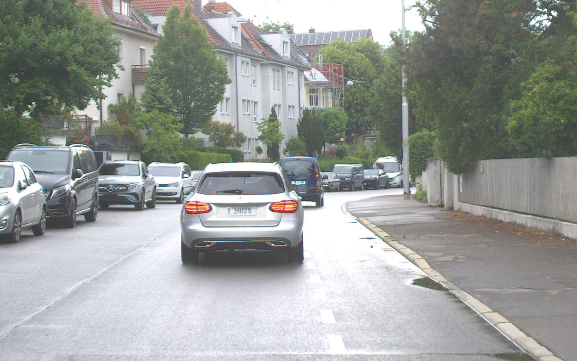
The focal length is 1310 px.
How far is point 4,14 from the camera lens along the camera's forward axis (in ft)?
141

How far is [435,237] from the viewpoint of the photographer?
24.1 metres

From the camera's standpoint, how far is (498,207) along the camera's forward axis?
28253 millimetres

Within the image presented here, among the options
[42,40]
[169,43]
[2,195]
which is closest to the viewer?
[2,195]

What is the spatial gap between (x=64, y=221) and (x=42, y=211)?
400 cm

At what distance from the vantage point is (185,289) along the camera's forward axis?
624 inches

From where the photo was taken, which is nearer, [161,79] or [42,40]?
[42,40]

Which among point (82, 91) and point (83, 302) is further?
point (82, 91)

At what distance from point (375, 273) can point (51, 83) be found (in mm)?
27205

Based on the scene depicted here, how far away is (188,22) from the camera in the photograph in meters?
79.4

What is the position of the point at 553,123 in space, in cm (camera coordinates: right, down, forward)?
(429, -92, 2124)

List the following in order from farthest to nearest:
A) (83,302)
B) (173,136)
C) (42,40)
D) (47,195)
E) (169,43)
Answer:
(169,43)
(173,136)
(42,40)
(47,195)
(83,302)

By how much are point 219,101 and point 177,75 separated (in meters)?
2.97

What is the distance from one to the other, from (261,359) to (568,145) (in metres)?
13.3

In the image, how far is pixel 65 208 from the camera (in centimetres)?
2935

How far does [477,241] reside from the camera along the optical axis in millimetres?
22428

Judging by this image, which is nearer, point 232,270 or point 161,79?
point 232,270

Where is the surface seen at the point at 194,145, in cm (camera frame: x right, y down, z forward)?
(-552, -201, 7680)

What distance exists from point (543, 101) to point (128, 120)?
53.0 m

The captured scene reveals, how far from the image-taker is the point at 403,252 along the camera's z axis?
21650mm

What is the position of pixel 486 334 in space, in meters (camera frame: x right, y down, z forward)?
(1.78, 1.37, 11.76)

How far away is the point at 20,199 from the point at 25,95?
19337mm

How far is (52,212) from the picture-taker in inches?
1042
